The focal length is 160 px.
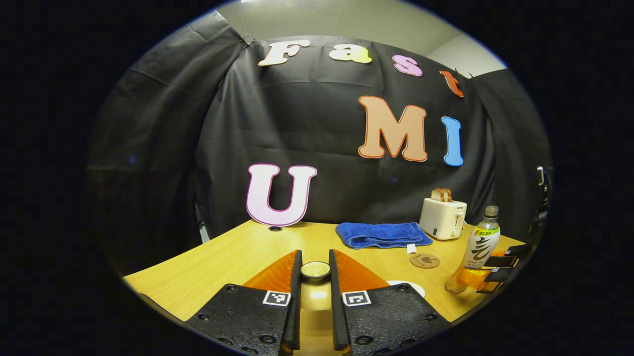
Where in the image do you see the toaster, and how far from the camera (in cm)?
(441, 218), 41.0 cm

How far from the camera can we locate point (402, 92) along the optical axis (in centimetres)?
58.6

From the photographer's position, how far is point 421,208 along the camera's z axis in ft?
1.940

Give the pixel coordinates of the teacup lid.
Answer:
(315, 270)

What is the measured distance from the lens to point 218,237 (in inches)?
14.92

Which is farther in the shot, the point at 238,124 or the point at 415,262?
the point at 238,124

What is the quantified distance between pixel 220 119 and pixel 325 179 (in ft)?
1.762

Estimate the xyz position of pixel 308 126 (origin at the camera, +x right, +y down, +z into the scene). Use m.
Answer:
(-0.035, -0.263, 0.637)

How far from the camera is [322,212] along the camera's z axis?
65.4 centimetres

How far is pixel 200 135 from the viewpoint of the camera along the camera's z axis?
1.596 feet

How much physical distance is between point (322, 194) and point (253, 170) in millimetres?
315

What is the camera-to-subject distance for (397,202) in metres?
0.620

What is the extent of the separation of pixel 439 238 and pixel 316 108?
774mm

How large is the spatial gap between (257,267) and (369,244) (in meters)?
0.319

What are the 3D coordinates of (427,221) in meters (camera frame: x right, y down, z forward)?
(0.450, 0.189, 0.512)

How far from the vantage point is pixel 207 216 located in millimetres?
561

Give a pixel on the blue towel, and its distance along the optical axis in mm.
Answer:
(381, 235), 461 mm

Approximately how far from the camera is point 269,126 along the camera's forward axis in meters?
0.644

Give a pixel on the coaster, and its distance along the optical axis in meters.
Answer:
(425, 260), 0.294 meters

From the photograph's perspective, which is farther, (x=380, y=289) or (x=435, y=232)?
(x=435, y=232)

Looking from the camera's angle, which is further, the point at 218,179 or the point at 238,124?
the point at 238,124
